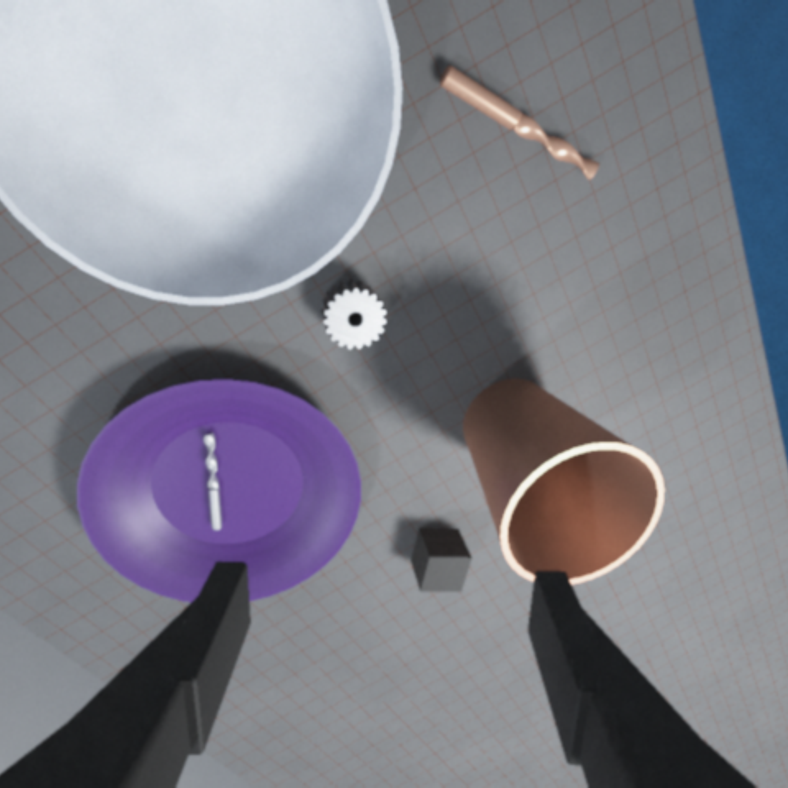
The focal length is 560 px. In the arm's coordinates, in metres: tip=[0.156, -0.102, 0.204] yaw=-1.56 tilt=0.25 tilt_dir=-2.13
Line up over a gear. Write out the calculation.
Gear: pixel (357, 322)
Where the gripper would land: (321, 321)
Gap right in the picture ≈ 0.018 m
Gap up in the picture ≈ 0.003 m
Picture right, in the arm's axes = (cos(yaw), sin(yaw)) = (cos(-1.56), sin(-1.56)) = (0.011, -1.000)
Picture up, in the arm's axes = (-sin(yaw), cos(yaw)) = (1.000, 0.011)
Move = gap right × picture right + gap up × picture up = 0.018 × (0.011, -1.000) + 0.003 × (1.000, 0.011) = (0.003, -0.018) m
Goal = tip + move = (0.156, -0.102) + (0.003, -0.018) = (0.159, -0.120) m
Distance to move = √(0.003² + (-0.018)²) = 0.018 m
Lined up already (within 0.02 m)? 0.018 < 0.02, so yes
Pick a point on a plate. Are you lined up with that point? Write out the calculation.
Plate: pixel (260, 488)
Where the gripper would land: (321, 321)
Gap right in the picture ≈ -0.040 m
Gap up in the picture ≈ -0.104 m
Picture right, in the arm's axes = (cos(yaw), sin(yaw)) = (cos(-1.56), sin(-1.56)) = (0.011, -1.000)
Picture up, in the arm's axes = (-sin(yaw), cos(yaw)) = (1.000, 0.011)
Move = gap right × picture right + gap up × picture up = -0.040 × (0.011, -1.000) + (-0.104) × (1.000, 0.011) = (-0.104, 0.039) m
Goal = tip + move = (0.156, -0.102) + (-0.104, 0.039) = (0.052, -0.063) m
Distance to move = √((-0.104)² + 0.039²) = 0.111 m
Lined up (within 0.02 m)? 0.111 ≥ 0.02, so no
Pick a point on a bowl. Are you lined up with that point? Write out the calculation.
Bowl: pixel (178, 132)
Where the gripper would land: (321, 321)
Gap right in the picture ≈ -0.062 m
Gap up in the picture ≈ 0.093 m
Picture right, in the arm's axes = (cos(yaw), sin(yaw)) = (cos(-1.56), sin(-1.56)) = (0.011, -1.000)
Picture up, in the arm's axes = (-sin(yaw), cos(yaw)) = (1.000, 0.011)
Move = gap right × picture right + gap up × picture up = -0.062 × (0.011, -1.000) + 0.093 × (1.000, 0.011) = (0.092, 0.063) m
Goal = tip + move = (0.156, -0.102) + (0.092, 0.063) = (0.248, -0.039) m
Distance to move = √(0.092² + 0.063²) = 0.112 m
Lined up (within 0.02 m)? 0.112 ≥ 0.02, so no
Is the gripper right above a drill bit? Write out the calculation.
Drill bit: pixel (212, 483)
Where the gripper would land: (321, 321)
Gap right in the picture ≈ -0.067 m
Gap up in the picture ≈ -0.094 m
Picture right, in the arm's axes = (cos(yaw), sin(yaw)) = (cos(-1.56), sin(-1.56)) = (0.011, -1.000)
Picture up, in the arm's axes = (-sin(yaw), cos(yaw)) = (1.000, 0.011)
Move = gap right × picture right + gap up × picture up = -0.067 × (0.011, -1.000) + (-0.094) × (1.000, 0.011) = (-0.095, 0.066) m
Goal = tip + move = (0.156, -0.102) + (-0.095, 0.066) = (0.061, -0.036) m
Distance to move = √((-0.095)² + 0.066²) = 0.116 m
Lined up (within 0.02 m)? 0.116 ≥ 0.02, so no
